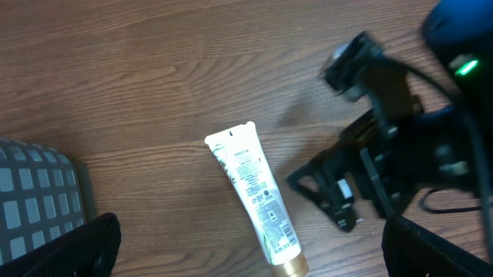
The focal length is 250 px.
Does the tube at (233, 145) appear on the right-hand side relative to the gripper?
No.
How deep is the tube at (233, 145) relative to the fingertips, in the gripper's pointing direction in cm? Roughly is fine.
24 cm along the approach axis.
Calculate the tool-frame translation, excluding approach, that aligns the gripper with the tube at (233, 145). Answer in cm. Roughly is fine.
You'd move 2 cm left and 9 cm down.
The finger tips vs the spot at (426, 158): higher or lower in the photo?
The finger tips are lower in the photo.
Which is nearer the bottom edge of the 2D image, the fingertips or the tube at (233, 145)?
The fingertips are closer to the bottom edge than the tube at (233, 145).
